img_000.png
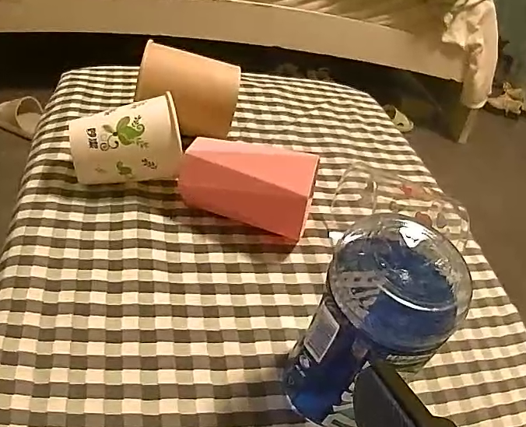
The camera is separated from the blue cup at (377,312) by 7.8 inches.
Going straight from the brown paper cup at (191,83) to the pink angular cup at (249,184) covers 4.7 inches.
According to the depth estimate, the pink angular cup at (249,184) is 13.0 inches from the camera.
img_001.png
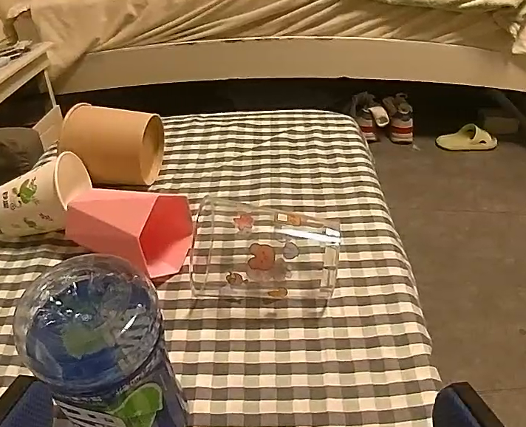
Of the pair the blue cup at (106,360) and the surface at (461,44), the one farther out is the surface at (461,44).
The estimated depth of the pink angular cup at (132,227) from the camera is 12.2 inches.
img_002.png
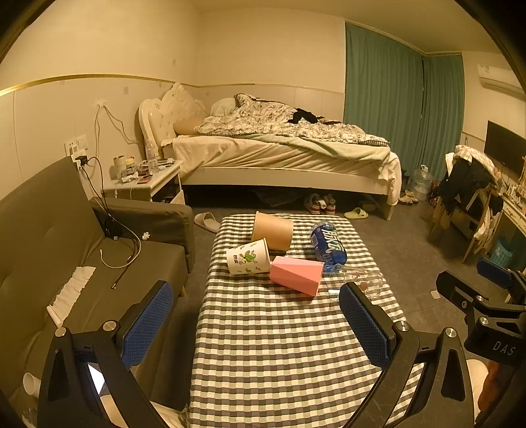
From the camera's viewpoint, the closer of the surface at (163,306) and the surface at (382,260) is the surface at (163,306).
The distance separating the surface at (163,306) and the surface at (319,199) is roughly 64.5 inches.
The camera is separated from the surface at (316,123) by 69.4 inches.
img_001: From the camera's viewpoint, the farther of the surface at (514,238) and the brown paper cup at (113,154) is the surface at (514,238).
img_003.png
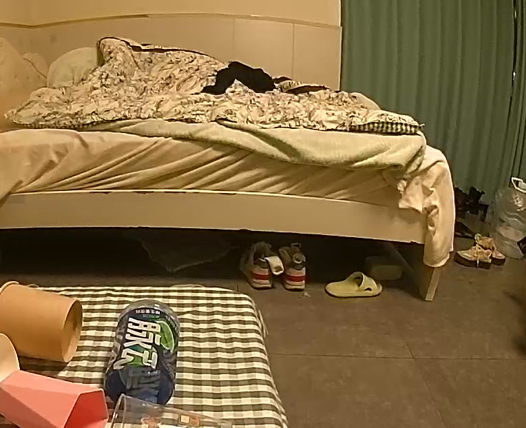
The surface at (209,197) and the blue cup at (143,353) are 43.6 inches apart.
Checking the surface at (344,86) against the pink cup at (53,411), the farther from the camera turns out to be the surface at (344,86).
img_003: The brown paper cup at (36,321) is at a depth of 15.0 inches.
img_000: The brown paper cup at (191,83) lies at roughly 15.4 inches from the camera.
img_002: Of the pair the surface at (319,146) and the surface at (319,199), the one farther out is the surface at (319,199).
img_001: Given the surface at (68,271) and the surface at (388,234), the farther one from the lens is the surface at (388,234).
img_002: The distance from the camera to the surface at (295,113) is 67.5 inches.
